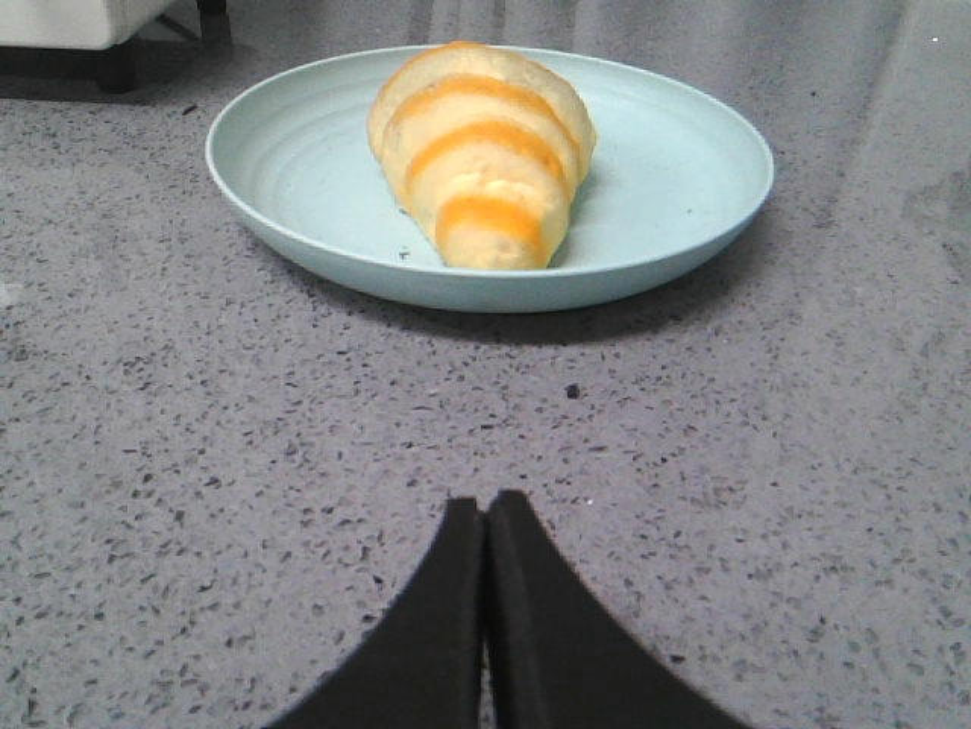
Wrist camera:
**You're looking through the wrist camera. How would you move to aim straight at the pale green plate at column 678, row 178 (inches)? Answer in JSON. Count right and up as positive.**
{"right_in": 3.1, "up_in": 1.2}

